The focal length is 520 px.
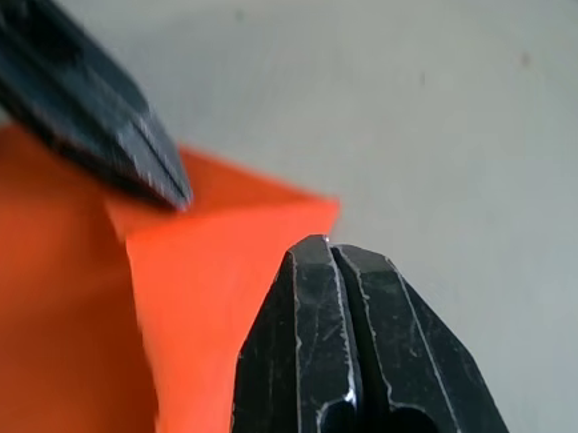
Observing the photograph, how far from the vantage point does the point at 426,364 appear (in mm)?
64

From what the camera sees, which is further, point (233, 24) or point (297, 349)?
point (233, 24)

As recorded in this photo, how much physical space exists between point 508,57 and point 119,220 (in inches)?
7.19

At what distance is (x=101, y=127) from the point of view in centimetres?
14.9

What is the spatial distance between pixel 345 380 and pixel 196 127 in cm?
14.0

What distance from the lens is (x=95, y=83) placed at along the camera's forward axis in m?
0.154

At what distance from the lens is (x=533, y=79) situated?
224mm

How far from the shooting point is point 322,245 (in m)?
0.087

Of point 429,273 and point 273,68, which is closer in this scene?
point 429,273

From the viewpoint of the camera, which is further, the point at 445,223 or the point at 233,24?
the point at 233,24

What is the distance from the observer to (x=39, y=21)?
15.5 centimetres

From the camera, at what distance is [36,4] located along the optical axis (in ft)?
0.510

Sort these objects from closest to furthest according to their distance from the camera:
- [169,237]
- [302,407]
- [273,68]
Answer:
1. [302,407]
2. [169,237]
3. [273,68]

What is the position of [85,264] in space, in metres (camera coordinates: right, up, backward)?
(-0.059, -0.014, -0.153)

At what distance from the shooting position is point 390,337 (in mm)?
67

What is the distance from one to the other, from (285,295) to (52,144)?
108mm

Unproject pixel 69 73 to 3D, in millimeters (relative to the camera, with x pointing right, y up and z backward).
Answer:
(-64, 42, -151)

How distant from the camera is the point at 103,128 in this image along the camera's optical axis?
14.9cm

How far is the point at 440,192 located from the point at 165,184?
93 millimetres

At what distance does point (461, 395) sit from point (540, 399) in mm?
101

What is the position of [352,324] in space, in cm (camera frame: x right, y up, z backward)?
(0.9, -1.4, -7.1)

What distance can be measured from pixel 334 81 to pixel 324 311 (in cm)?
15.5

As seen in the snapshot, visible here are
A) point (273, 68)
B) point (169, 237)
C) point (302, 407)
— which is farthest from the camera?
point (273, 68)
